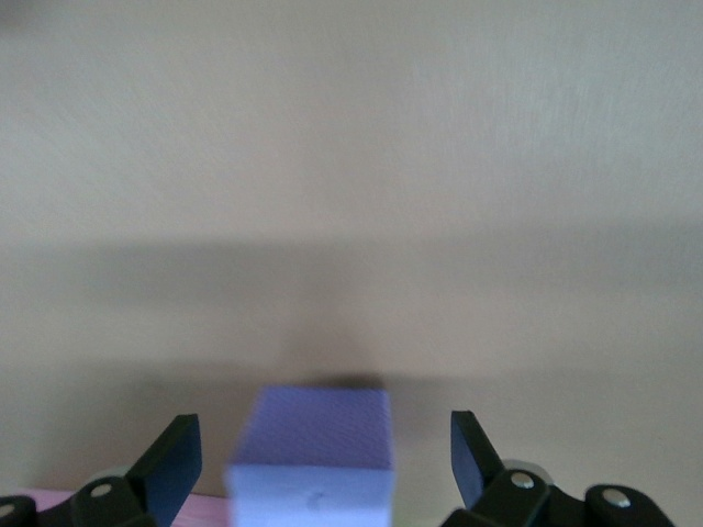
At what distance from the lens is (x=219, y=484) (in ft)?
0.721

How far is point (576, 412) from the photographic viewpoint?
205mm

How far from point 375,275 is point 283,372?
2.60 inches

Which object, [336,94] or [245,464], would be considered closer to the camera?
[245,464]

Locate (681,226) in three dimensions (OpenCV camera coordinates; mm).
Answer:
(145, -17, 186)

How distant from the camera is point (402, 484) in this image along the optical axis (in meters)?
0.216

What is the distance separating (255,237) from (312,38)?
0.293ft

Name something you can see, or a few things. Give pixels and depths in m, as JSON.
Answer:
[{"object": "purple block", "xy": [317, 449], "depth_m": 0.152}]

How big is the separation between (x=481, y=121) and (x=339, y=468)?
0.487 ft

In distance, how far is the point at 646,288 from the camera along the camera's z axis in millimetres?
192

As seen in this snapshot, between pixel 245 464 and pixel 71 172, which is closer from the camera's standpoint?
pixel 245 464

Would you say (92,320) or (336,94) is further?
(92,320)

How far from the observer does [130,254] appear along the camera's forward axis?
0.653 feet

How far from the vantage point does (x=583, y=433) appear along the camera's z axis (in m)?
0.207

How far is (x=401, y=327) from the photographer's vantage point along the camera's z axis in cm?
20.1

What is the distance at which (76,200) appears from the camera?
0.640ft

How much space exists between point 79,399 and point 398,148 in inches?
7.91

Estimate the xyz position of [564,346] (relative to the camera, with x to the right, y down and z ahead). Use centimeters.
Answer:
(9.9, 3.8, 19.9)
